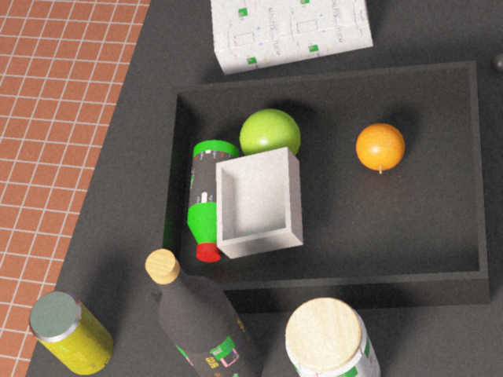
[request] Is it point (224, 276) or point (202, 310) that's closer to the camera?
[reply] point (202, 310)
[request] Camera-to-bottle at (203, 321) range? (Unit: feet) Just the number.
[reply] 4
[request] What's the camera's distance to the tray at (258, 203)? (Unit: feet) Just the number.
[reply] 4
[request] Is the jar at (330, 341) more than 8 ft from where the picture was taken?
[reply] no
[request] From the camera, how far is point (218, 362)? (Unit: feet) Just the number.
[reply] 4
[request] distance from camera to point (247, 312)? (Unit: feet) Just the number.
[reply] 4
